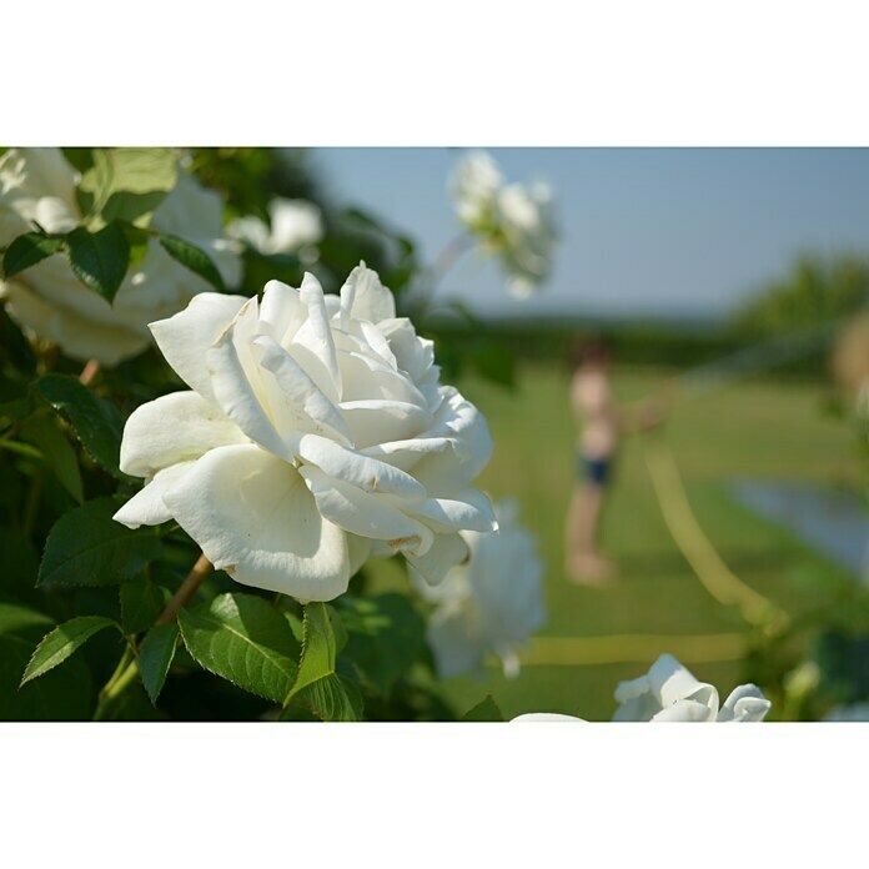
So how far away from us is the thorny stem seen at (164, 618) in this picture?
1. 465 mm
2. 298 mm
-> 1
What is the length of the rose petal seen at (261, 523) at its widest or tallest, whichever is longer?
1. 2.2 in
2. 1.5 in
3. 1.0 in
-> 1
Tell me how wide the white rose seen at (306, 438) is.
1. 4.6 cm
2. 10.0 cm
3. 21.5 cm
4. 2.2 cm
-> 2
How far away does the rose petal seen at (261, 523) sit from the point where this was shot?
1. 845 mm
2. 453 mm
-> 2
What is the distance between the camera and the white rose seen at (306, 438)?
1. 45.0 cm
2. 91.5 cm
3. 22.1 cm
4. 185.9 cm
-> 1
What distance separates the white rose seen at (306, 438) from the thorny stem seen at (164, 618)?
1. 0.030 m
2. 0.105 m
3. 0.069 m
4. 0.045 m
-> 3
